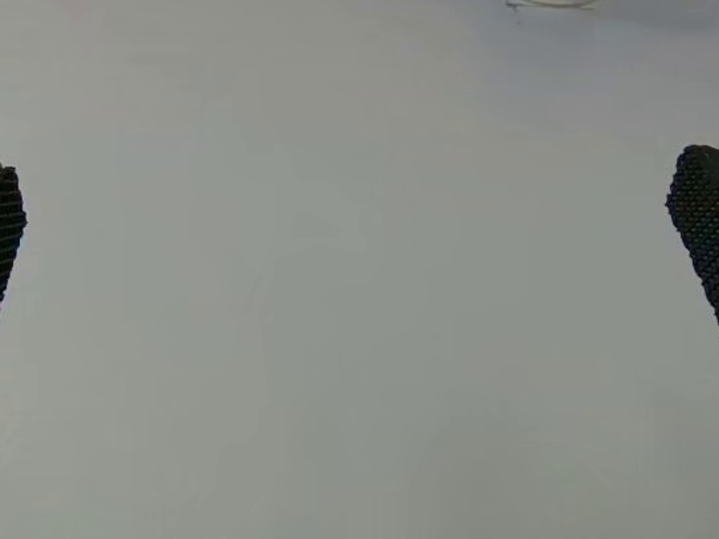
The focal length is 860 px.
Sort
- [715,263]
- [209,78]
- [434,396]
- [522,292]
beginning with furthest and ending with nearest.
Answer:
[209,78] → [522,292] → [434,396] → [715,263]

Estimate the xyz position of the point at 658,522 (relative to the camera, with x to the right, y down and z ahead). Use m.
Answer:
(0.083, 0.071, 0.254)

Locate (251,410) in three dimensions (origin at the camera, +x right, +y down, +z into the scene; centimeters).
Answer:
(-3.4, 4.4, 26.9)

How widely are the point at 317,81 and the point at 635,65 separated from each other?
0.559ft

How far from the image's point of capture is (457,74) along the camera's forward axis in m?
0.44

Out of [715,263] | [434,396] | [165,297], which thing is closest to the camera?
[715,263]

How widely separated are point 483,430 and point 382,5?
30.0 cm

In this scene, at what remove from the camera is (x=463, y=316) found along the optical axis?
309mm

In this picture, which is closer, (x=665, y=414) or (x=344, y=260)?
(x=665, y=414)

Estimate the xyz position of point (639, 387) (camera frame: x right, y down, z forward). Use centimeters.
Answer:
(9.0, 3.8, 29.3)

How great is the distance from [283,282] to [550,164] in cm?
14.3

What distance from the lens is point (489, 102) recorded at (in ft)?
1.38

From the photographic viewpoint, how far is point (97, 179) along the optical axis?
34.8 centimetres

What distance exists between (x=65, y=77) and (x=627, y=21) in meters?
0.32

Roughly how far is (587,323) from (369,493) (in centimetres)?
10.9

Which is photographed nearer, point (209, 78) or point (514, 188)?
point (514, 188)

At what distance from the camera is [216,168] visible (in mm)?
360

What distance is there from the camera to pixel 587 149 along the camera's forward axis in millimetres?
398

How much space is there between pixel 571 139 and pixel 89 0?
27.4 cm

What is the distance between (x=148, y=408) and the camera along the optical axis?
265 millimetres

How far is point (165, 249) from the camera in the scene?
320mm

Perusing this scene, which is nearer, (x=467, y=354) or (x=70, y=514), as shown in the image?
(x=70, y=514)

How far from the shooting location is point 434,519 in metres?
0.25
